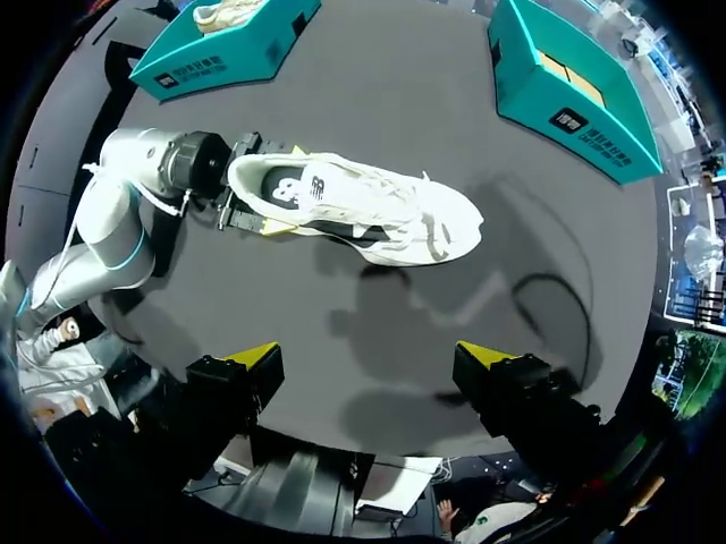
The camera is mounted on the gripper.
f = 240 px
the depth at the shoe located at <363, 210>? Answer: About 0.218 m
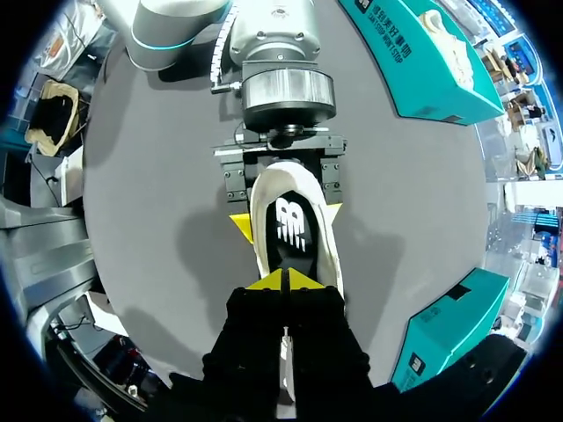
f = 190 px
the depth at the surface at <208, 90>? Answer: About 0.226 m
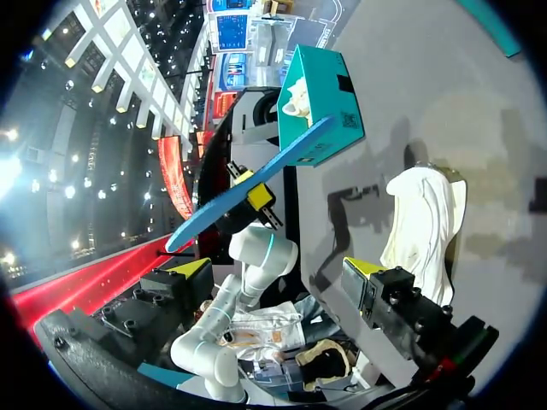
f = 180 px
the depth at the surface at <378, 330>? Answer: About 0.306 m
